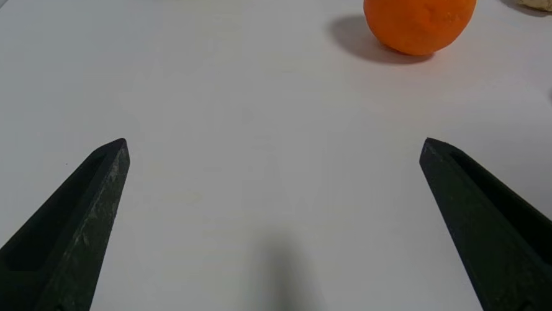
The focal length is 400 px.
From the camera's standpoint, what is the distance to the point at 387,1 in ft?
0.957

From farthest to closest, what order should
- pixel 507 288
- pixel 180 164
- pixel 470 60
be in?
pixel 470 60 → pixel 180 164 → pixel 507 288

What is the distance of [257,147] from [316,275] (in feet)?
0.301

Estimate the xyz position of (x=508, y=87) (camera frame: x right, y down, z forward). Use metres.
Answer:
(0.166, -0.049, 0.304)

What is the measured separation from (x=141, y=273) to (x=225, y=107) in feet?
0.429

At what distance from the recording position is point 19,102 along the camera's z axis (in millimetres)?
280

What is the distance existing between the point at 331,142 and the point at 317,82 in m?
0.063

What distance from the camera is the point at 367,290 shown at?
0.633 feet

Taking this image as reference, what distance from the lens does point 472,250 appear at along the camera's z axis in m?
0.100

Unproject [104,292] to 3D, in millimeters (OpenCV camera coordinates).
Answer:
(-83, 66, 186)

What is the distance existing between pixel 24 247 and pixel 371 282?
0.521 feet

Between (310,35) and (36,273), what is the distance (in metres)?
0.316

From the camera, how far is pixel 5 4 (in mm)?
386

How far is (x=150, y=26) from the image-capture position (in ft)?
1.174

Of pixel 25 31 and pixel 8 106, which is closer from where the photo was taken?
pixel 8 106

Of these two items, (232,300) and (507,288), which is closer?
(507,288)

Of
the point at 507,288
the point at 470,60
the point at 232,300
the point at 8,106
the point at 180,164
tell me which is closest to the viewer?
the point at 507,288

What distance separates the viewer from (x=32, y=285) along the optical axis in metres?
0.066

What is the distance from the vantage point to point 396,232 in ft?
0.707

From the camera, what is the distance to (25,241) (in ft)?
0.250

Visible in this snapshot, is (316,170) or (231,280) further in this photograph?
(316,170)

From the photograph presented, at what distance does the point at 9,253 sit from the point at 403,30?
288 mm

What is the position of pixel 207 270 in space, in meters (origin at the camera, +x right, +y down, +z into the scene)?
(-0.034, 0.057, 0.196)
